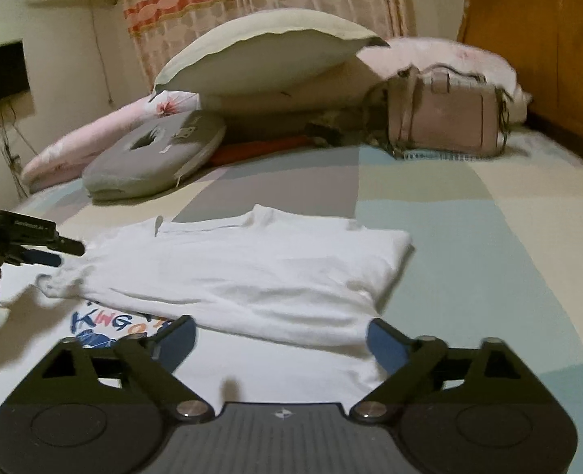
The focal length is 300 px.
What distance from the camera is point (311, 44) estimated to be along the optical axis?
0.448m

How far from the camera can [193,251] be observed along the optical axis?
29.4 cm

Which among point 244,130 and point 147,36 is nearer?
point 244,130

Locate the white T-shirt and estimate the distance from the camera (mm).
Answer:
[228,272], 245 mm

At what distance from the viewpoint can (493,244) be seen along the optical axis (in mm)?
233

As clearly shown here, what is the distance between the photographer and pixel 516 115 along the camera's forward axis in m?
0.512

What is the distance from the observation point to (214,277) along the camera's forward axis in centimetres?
24.1

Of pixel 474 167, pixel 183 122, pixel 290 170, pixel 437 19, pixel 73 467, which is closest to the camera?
pixel 73 467

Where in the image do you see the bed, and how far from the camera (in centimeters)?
[476, 224], 26.4 centimeters

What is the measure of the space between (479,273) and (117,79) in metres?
3.048

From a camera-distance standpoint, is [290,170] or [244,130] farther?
[244,130]

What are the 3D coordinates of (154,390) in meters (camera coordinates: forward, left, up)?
(0.058, 0.031, -0.035)

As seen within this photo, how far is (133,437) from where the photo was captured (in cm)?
4.2

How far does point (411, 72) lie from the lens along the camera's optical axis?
437 millimetres

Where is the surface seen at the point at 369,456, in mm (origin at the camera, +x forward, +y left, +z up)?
(41, -14, -38)

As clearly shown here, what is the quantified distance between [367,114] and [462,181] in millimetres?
317

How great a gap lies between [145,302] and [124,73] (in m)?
2.976

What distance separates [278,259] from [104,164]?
49.9 centimetres

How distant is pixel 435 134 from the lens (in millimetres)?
454
